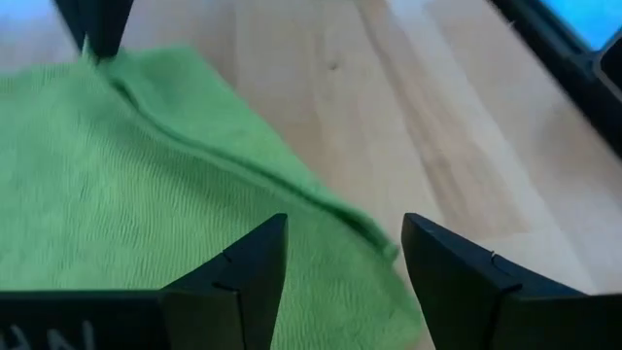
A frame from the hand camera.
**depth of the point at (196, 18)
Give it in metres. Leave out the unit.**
0.246

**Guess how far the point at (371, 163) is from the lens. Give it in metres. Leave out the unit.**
0.161

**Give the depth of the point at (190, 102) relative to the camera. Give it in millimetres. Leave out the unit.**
188

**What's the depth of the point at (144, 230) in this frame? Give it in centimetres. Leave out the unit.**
14.9

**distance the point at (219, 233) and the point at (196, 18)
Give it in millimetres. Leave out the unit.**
188

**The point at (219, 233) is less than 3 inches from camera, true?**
Nope.

